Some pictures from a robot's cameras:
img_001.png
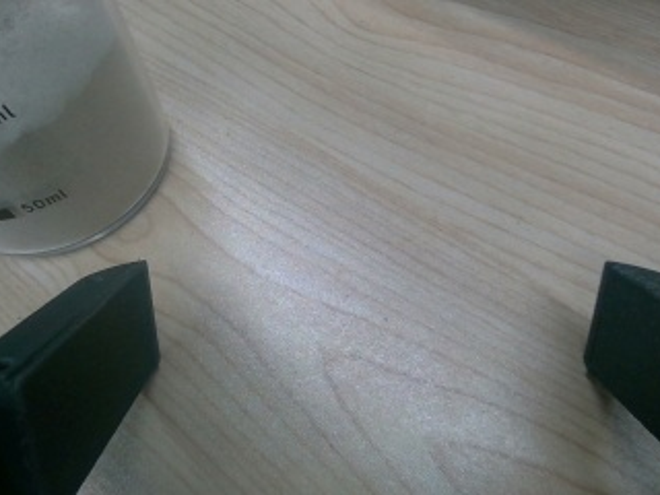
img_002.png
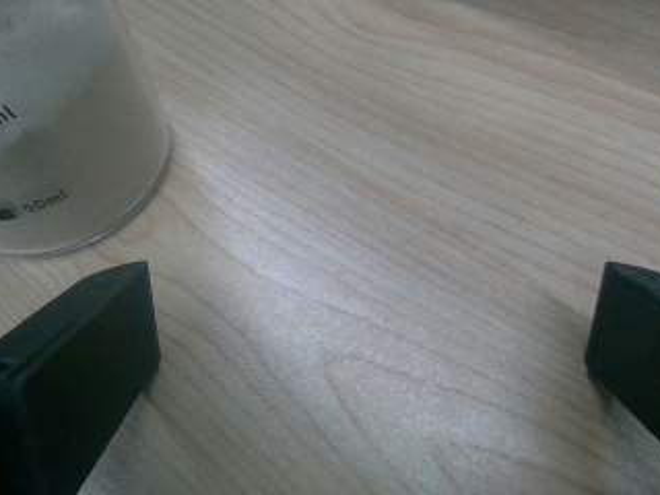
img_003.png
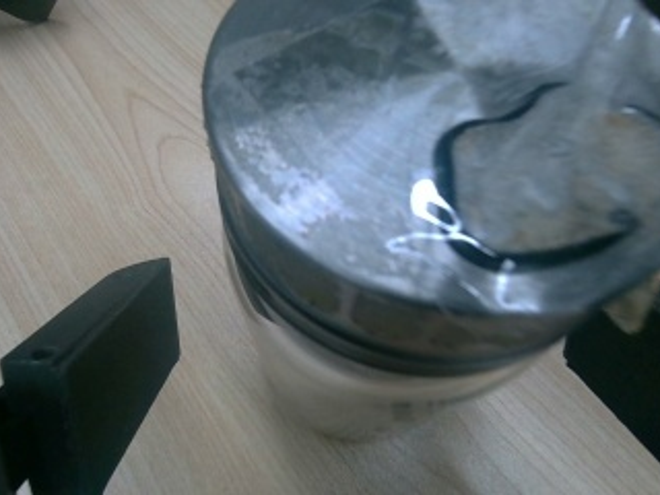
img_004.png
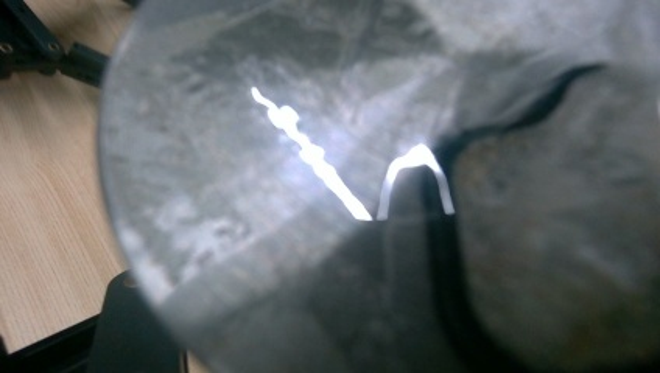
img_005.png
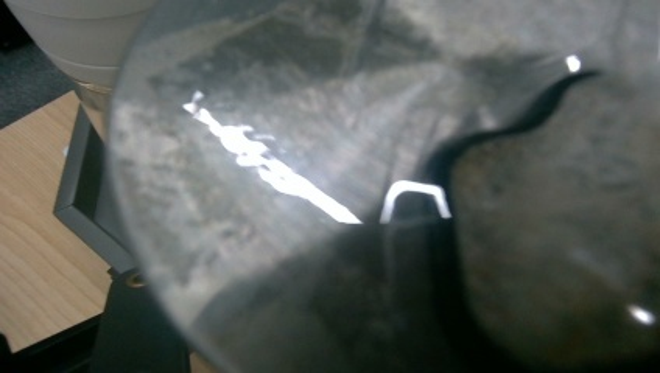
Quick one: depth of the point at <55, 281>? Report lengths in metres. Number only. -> 0.270
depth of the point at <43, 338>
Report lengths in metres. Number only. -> 0.249
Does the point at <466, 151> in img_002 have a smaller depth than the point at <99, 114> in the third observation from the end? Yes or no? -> yes
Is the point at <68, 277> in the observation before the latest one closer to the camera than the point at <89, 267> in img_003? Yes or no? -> no
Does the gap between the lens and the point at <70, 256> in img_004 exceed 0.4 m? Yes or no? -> no
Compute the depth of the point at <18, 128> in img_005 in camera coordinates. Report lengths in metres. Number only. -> 0.339
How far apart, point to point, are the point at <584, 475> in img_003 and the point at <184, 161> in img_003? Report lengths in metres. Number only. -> 0.159
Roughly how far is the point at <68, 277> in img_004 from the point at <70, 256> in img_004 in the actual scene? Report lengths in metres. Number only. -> 0.010
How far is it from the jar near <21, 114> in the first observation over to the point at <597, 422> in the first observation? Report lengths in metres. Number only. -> 0.109
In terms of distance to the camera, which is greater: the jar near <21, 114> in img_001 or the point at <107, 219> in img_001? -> point at <107, 219> in img_001
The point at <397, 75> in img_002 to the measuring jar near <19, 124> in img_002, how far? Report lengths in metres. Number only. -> 0.090
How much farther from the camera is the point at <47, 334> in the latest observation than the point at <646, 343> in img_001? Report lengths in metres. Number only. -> 0.185
